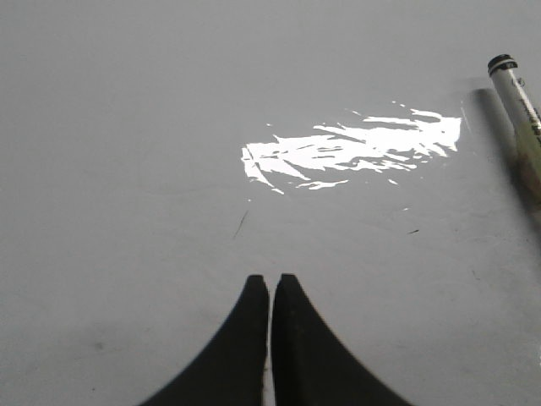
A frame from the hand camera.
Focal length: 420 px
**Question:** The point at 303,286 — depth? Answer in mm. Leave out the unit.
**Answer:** 206

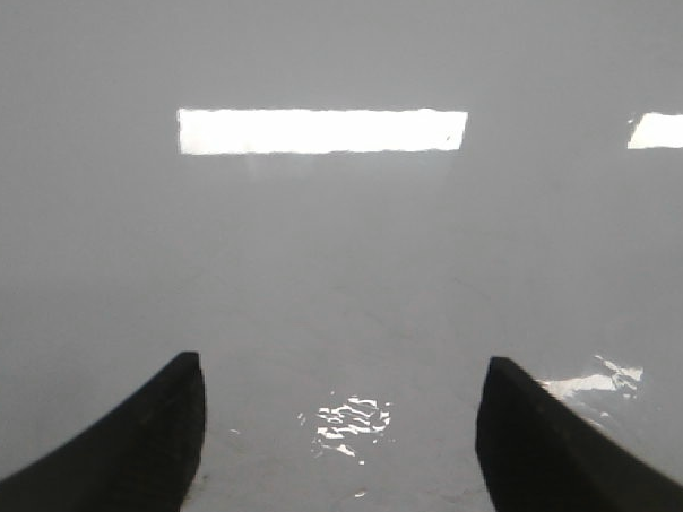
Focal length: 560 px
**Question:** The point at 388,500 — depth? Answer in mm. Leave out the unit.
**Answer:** 227

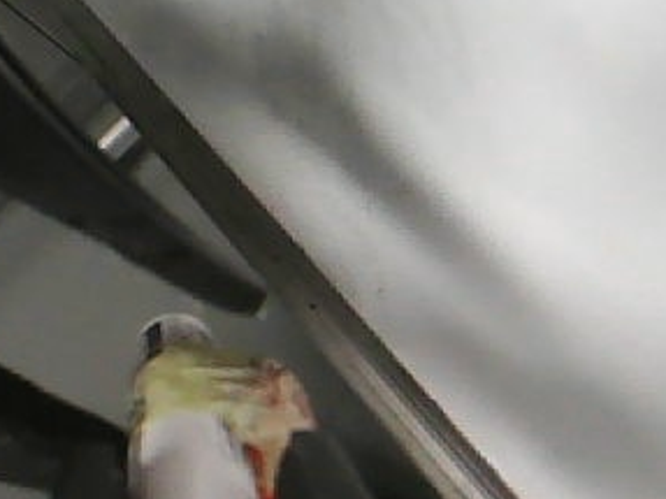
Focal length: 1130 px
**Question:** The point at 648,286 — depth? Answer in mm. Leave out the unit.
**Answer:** 226

